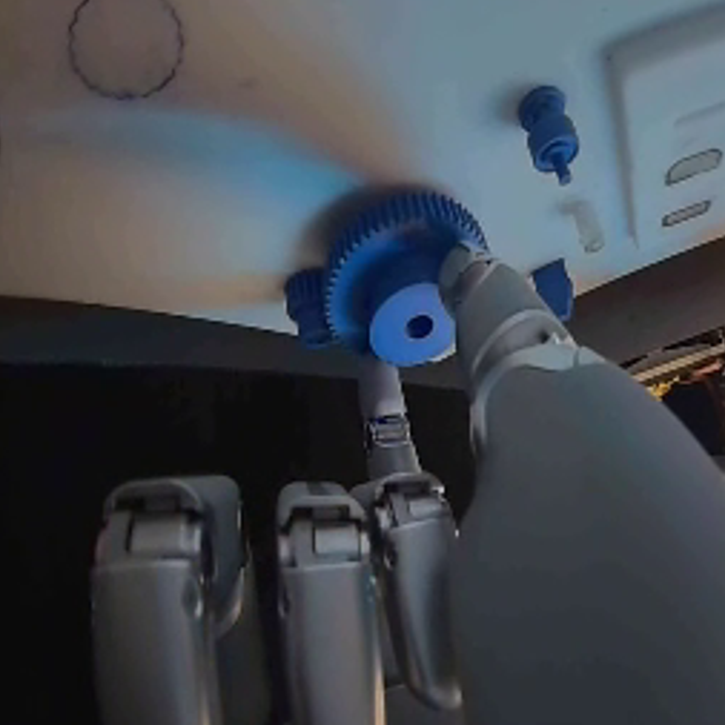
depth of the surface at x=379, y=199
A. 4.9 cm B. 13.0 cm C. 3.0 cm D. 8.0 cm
B
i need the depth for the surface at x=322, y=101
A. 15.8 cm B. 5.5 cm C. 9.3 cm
C
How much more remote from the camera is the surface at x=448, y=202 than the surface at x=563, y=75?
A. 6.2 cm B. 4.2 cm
B
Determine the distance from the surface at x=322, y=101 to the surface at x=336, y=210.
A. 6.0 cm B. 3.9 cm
B
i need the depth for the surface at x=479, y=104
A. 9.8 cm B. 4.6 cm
A
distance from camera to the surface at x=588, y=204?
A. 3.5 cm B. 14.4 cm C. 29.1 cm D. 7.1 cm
B
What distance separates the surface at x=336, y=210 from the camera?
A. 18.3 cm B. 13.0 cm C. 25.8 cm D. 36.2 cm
B
